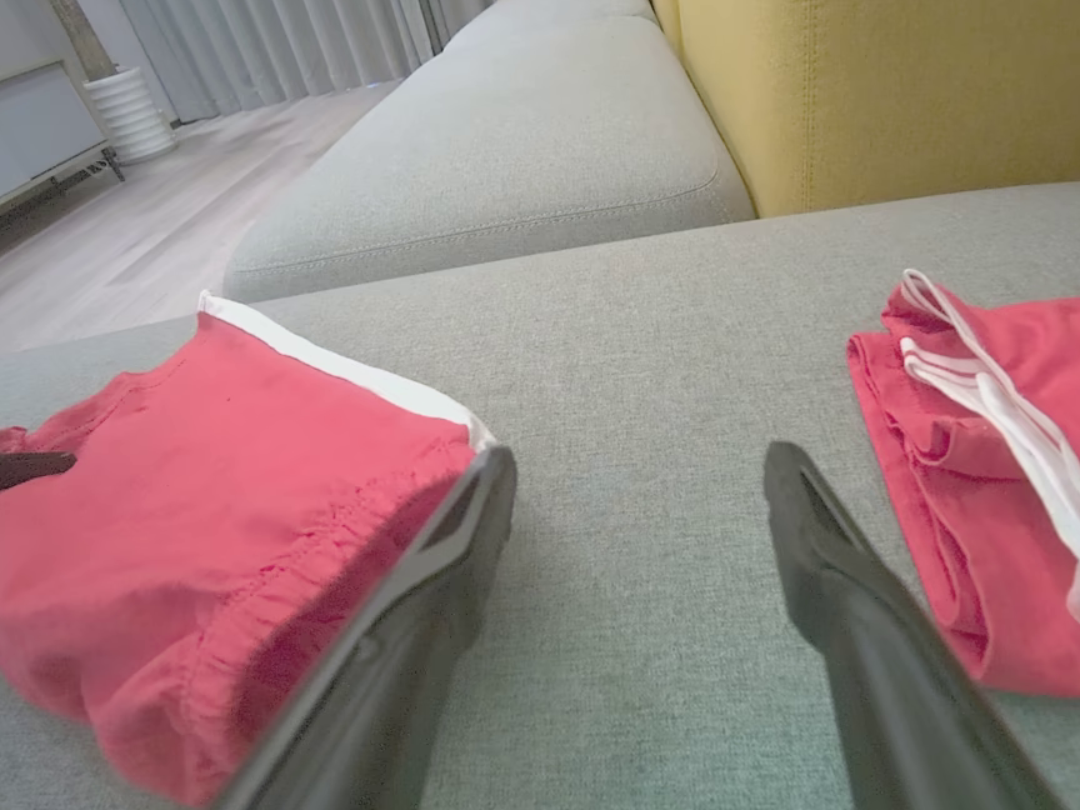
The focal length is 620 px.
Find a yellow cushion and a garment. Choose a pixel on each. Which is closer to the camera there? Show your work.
Yellow cushion: at (926, 50), depth ≈ 44.3 cm
Garment: at (255, 450), depth ≈ 24.6 cm
Comparison: 24.6 < 44.3
Answer: garment
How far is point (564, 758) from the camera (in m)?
0.167
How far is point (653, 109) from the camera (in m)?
0.738
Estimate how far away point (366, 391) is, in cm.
26.4
